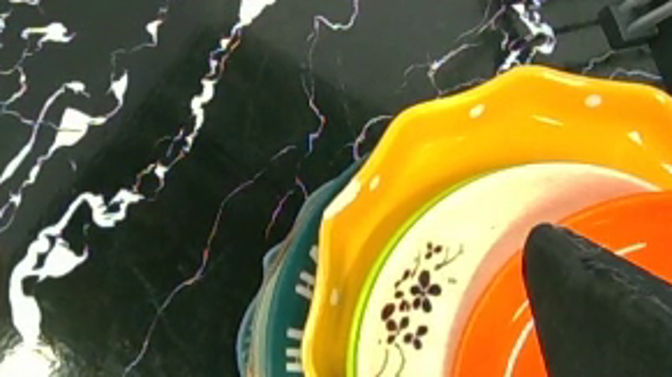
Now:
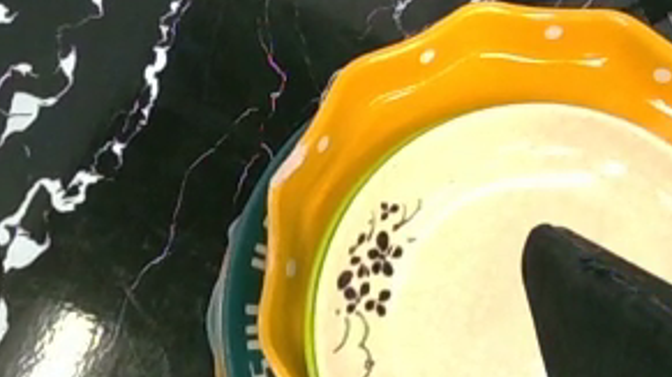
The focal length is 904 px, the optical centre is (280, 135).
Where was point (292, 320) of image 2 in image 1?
[333, 346]
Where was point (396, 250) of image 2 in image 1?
[435, 289]
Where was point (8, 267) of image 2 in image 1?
[44, 274]
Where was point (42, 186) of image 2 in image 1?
[85, 200]
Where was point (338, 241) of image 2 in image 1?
[384, 275]
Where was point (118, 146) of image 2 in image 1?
[161, 170]
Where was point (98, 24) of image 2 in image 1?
[151, 52]
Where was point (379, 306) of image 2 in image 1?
[416, 340]
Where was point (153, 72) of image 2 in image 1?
[199, 103]
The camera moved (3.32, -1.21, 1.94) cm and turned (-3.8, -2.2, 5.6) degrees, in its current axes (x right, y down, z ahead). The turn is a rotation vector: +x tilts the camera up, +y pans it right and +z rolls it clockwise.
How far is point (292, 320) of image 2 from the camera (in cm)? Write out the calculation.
In image 1: (333, 346)
Lens distortion: small
With the camera's turn undone = (333, 346) rotated by (3.8, 2.2, -5.6) degrees = (384, 277)
Disparity in x = 384 − 292 = 92 px
Pixels from centre = 384 − 280 = 104 px
Depth = (focal length × move right − pixels from centre × move ahead) ÷ disparity = (904 × 3.32 − 104 × 1.94) ÷ 92 = (3001.28 − 201.76) ÷ 92 = 2799.52 ÷ 92 = 30.4 cm
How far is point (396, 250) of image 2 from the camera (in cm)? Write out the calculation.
In image 1: (435, 289)
Lens distortion: small
With the camera's turn undone = (435, 289) rotated by (3.8, 2.2, -5.6) degrees = (481, 211)
Disparity in x = 481 − 396 = 85 px
Pixels from centre = 481 − 280 = 201 px
Depth = (focal length × move right − pixels from centre × move ahead) ÷ disparity = (904 × 3.32 − 201 × 1.94) ÷ 85 = (3001.28 − 389.94) ÷ 85 = 2611.34 ÷ 85 = 30.7 cm
